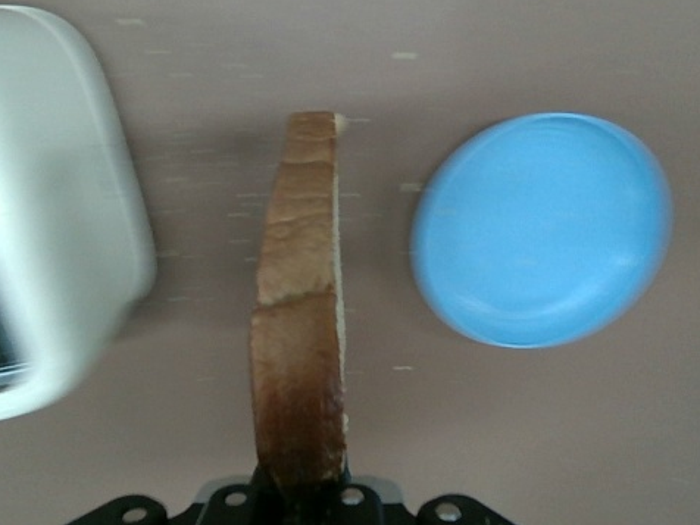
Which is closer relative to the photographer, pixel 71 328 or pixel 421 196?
pixel 71 328

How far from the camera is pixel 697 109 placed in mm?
446

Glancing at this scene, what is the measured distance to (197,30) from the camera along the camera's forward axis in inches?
15.54

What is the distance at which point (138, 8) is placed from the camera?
0.386m

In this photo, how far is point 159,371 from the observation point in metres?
0.501

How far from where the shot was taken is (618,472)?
58.9cm

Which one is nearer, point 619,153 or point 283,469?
point 283,469

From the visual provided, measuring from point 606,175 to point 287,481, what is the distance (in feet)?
1.344

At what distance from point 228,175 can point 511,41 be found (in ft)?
0.771

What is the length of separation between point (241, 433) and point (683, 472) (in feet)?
1.479

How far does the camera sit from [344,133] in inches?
17.00

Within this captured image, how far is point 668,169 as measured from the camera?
1.524ft

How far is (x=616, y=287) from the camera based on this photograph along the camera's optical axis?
0.485m

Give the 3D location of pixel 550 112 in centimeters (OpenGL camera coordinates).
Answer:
(15.6, 11.7, -43.8)

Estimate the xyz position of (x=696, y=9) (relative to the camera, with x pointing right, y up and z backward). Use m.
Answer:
(0.258, 0.189, -0.416)

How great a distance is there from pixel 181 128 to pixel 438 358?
294mm

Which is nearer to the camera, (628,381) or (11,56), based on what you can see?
(11,56)
